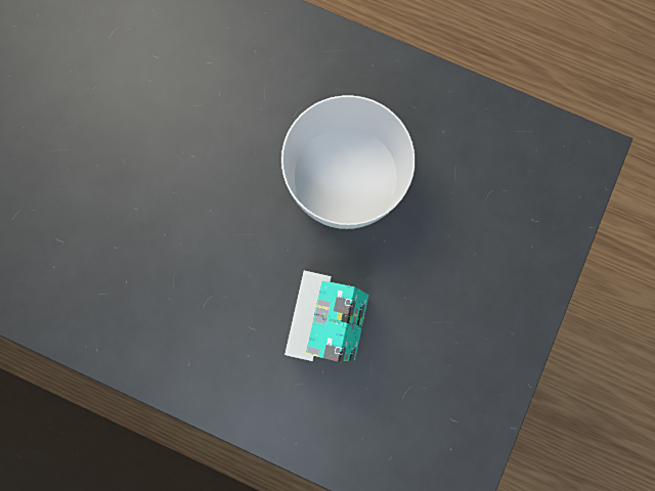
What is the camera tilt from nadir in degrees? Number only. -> 8
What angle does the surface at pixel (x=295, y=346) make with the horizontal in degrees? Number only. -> 0
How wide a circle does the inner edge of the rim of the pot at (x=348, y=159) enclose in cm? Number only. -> 17.4
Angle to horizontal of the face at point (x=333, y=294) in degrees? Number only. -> 16
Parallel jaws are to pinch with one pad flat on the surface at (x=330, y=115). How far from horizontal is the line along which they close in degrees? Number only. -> 7
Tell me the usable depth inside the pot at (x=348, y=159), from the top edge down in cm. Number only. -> 9.2
